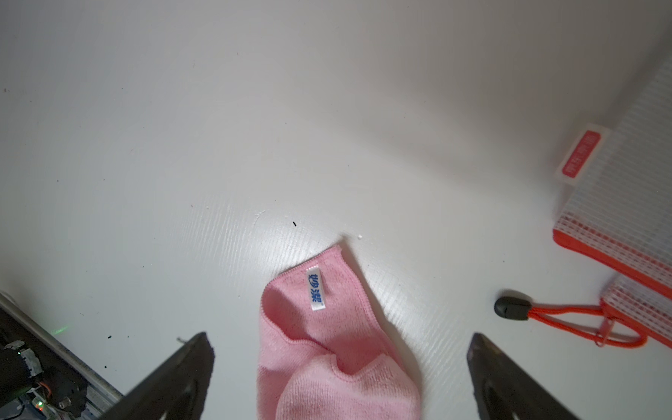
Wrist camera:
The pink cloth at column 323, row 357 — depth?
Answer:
Estimated at 0.181 meters.
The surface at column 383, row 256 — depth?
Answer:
Estimated at 0.186 meters.
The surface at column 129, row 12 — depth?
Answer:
Estimated at 0.205 meters.
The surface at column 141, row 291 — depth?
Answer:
Estimated at 0.262 meters.
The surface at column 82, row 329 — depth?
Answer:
Estimated at 0.306 meters.
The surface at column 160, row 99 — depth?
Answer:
Estimated at 0.212 meters.
